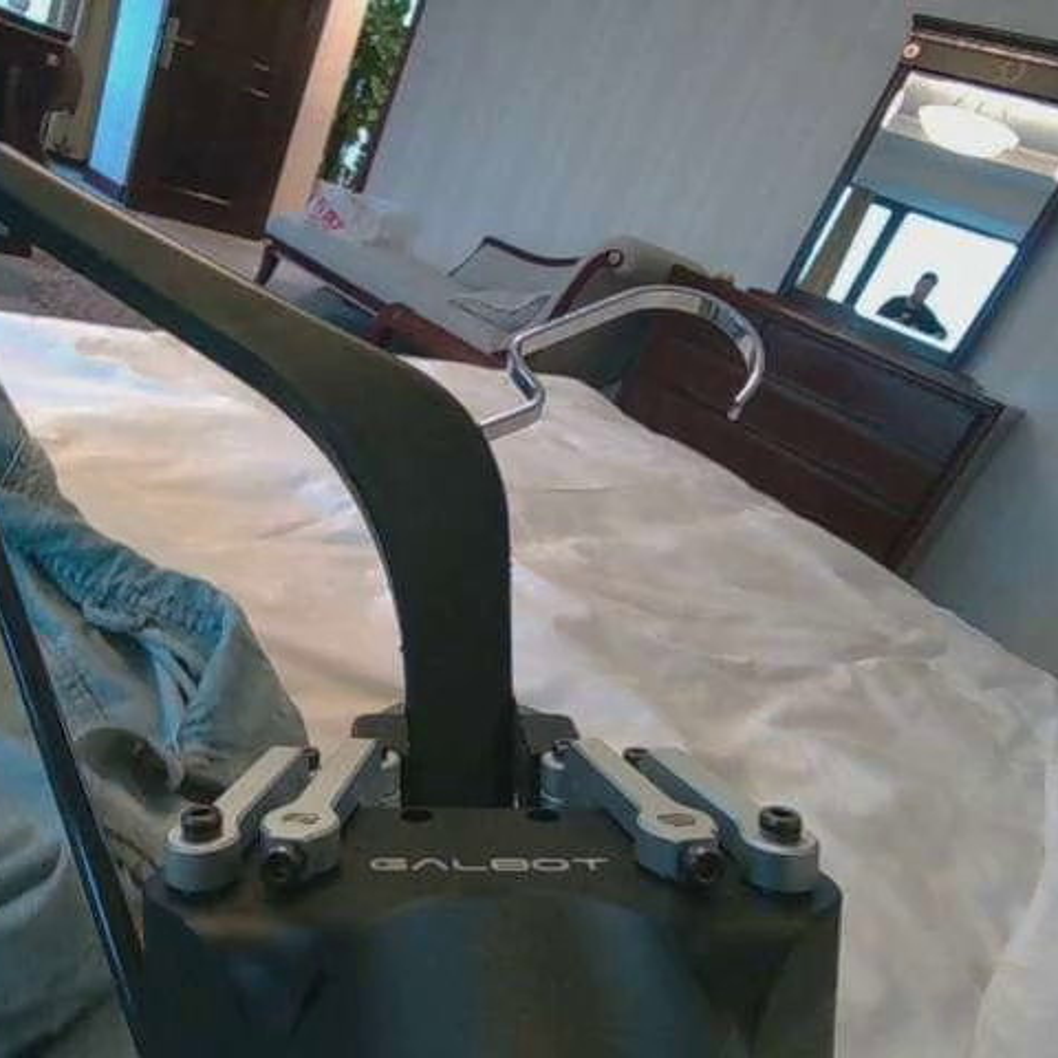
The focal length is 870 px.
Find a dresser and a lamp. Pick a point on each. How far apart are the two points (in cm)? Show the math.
Dresser: pixel (860, 435), depth: about 274.9 cm
Lamp: pixel (964, 131), depth: about 286.9 cm
Offset across the image: about 111.9 cm
Depth offset = 286.9 - 274.9 = 12.0 cm
Total distance = sqrt(offset across the image^2 + depth offset^2) = sqrt(111.9^2 + 12.0^2) = 112.5 cm
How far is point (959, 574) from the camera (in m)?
3.007
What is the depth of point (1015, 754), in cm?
93.6
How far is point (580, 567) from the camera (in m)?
0.907
